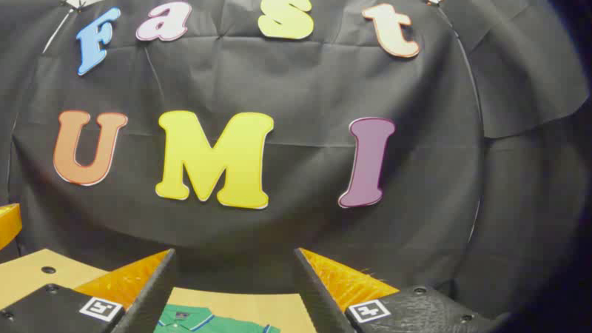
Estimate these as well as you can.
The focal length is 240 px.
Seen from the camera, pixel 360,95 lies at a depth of 691 millimeters.
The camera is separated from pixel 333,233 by 710 millimeters.
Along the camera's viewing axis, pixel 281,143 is 660 millimeters out.
